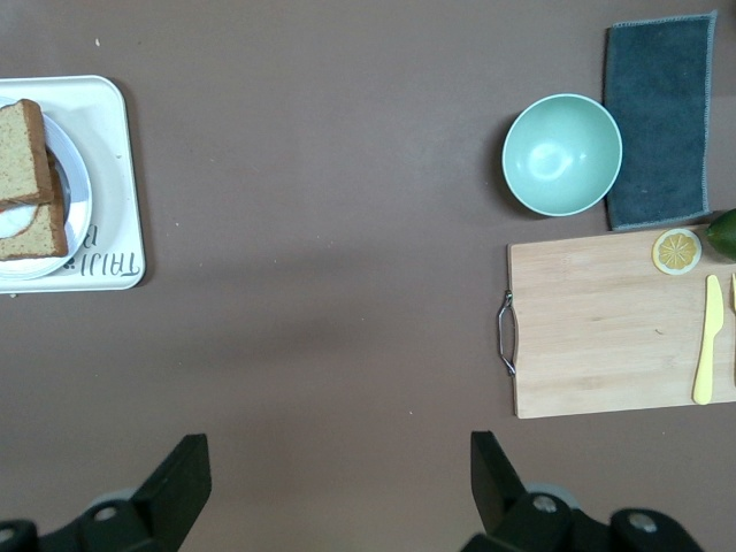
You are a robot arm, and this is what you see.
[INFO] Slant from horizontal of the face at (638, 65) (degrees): 1
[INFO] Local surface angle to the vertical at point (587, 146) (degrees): 48
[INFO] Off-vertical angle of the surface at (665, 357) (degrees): 89
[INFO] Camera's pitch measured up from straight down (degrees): 10
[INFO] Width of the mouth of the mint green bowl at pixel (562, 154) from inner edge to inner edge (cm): 12
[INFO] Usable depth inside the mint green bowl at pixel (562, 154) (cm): 4
